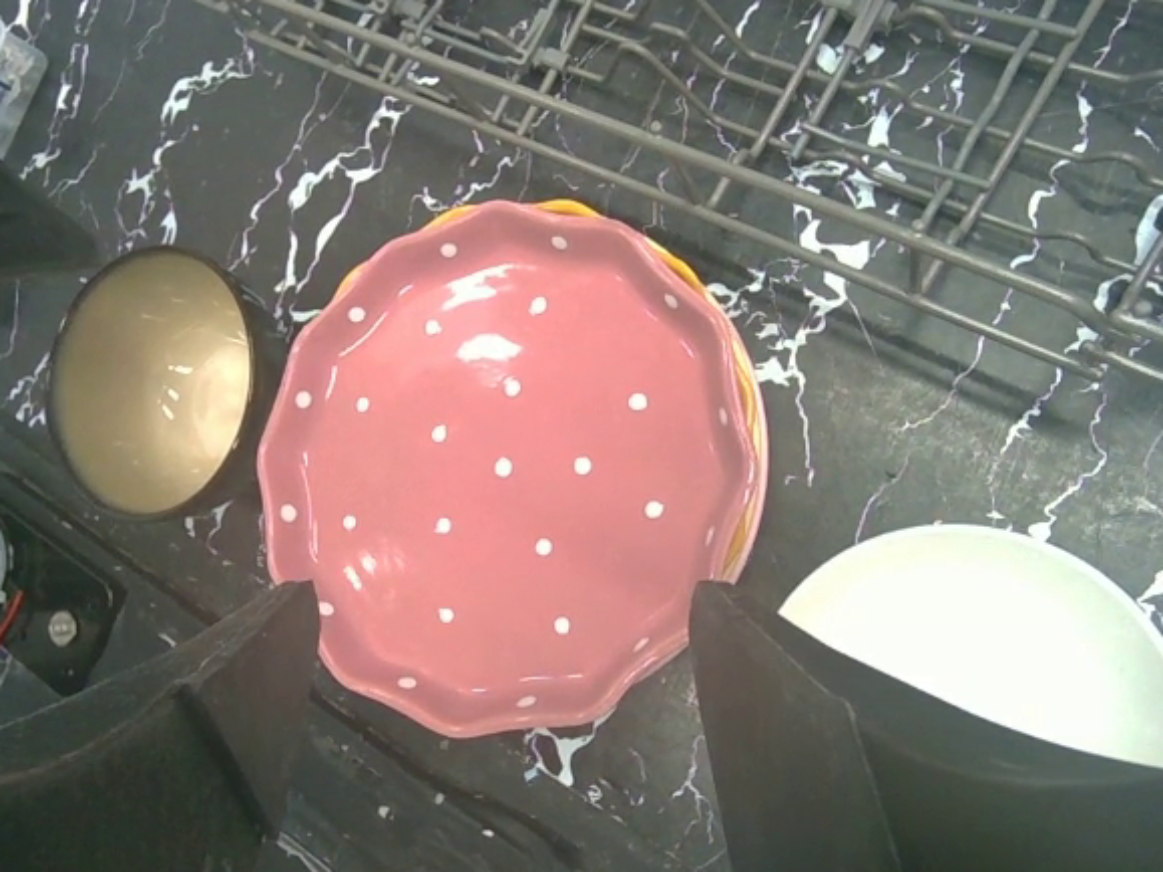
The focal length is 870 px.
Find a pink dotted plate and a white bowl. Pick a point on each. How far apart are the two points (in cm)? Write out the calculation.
Pink dotted plate: pixel (509, 467), depth ≈ 33.1 cm
White bowl: pixel (965, 607), depth ≈ 25.5 cm
Gap in the image plane ≈ 14.2 cm
Depth gap = 33.1 − 25.5 = 7.6 cm
Straight-line distance = √(gap in the image plane² + depth gap²) = √(14.2² + 7.6²) = 16.1 cm
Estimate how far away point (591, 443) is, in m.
0.32
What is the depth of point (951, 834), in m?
0.06
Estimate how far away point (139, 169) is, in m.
0.48
